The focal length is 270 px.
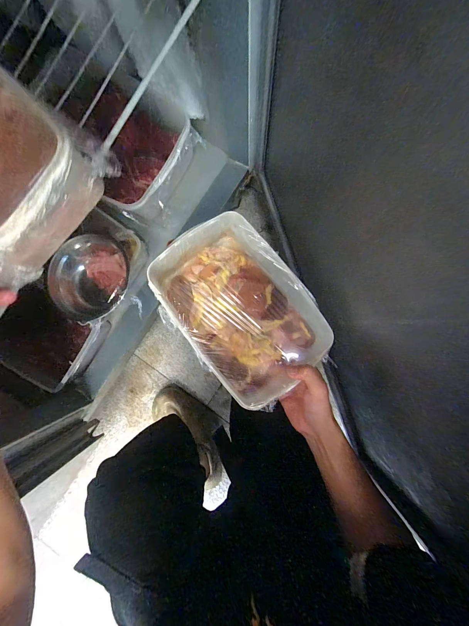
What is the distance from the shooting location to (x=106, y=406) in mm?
819

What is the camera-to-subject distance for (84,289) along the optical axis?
0.554 m

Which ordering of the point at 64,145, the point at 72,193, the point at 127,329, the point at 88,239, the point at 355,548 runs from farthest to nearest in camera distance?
1. the point at 127,329
2. the point at 88,239
3. the point at 355,548
4. the point at 72,193
5. the point at 64,145

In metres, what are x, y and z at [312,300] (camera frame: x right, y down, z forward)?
(0.116, -0.019, 0.404)

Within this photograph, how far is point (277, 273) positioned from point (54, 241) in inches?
12.19

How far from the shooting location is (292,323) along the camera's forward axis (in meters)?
0.463

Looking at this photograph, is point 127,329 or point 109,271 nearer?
point 109,271

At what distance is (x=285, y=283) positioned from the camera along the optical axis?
0.449 m

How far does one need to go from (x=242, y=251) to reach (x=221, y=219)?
0.071m

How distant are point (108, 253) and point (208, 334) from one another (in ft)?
0.883

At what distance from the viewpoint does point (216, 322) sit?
0.443 meters

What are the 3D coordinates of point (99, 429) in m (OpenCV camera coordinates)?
(-0.401, 0.346, 0.806)

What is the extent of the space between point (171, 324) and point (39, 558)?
3.094 ft

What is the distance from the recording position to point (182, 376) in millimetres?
807

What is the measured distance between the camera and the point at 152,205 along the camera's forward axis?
0.563 m

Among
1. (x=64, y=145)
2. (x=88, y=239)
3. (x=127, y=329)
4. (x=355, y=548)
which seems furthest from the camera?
(x=127, y=329)

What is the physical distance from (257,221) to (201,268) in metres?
0.410

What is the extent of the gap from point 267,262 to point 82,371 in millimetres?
472

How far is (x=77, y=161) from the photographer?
0.244 m

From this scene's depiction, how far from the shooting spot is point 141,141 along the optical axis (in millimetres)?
575

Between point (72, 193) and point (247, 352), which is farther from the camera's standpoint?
point (247, 352)

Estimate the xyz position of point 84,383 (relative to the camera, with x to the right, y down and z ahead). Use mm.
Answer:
(-338, 158, 611)
